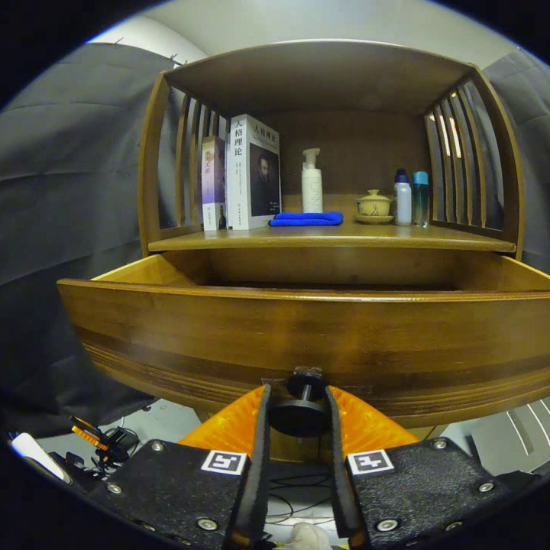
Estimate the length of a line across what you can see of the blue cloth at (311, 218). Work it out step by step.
True span ≈ 14.2 cm
Edge pixels: (272, 219), (343, 218)
Span in the image = √((343 − 272)² + (219 − 218)²) = 71 px
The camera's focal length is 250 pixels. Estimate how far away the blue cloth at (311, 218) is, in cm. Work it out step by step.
Depth = focal length × true span ÷ span in the image = 250 × 14.2 ÷ 71 = 50.0 cm
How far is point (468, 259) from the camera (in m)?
0.343
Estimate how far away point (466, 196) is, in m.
0.366
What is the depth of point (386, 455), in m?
0.060
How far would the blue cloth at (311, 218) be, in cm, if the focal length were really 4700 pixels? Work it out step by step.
Depth = focal length × true span ÷ span in the image = 4700 × 14.2 ÷ 71 = 940.0 cm
